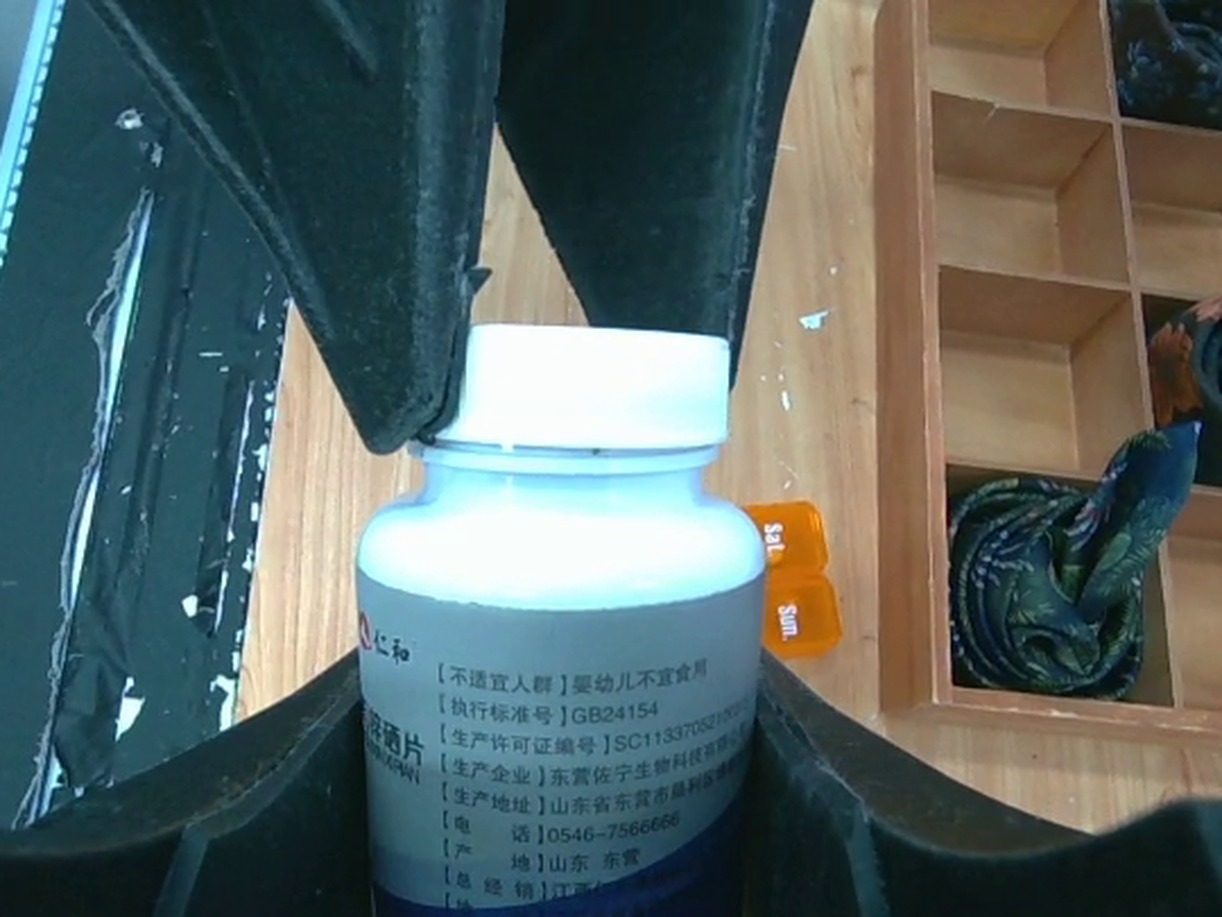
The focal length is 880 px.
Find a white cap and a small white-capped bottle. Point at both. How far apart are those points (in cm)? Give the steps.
White cap: pixel (548, 386), depth ≈ 8.8 cm
Small white-capped bottle: pixel (562, 594), depth ≈ 8.7 cm
Gap across the image ≈ 2.1 cm
Depth gap = 8.8 − 8.7 = 0.1 cm
Straight-line distance = √(gap across the image² + depth gap²) = √(2.1² + 0.1²) = 2.1 cm
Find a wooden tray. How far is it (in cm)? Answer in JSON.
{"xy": [1051, 225], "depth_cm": 40.8}
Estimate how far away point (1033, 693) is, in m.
0.298
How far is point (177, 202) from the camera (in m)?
0.375
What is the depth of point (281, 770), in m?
0.089
